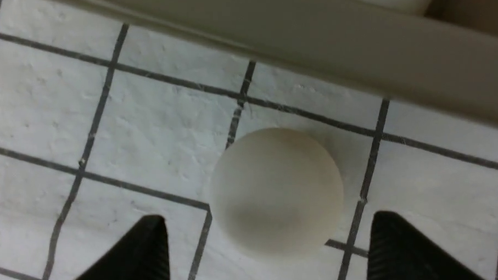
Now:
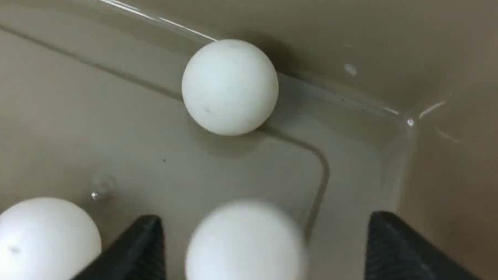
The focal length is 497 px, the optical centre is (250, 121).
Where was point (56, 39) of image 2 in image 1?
out of view
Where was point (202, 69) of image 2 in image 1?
out of view
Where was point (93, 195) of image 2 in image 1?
out of view
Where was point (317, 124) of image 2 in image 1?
out of view
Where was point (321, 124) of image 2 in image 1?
out of view
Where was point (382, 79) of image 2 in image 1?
out of view
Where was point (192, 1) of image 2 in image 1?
out of view
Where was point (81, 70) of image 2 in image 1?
out of view
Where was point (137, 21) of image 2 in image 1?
out of view
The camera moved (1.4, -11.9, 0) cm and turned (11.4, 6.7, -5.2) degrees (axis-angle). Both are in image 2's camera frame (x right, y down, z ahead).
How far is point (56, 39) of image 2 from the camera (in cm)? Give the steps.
In image 1: out of view, so can't triangulate
Estimated depth ≈ 23.4 cm
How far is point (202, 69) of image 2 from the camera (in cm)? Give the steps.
In image 1: out of view, so can't triangulate
Estimated depth ≈ 20.0 cm
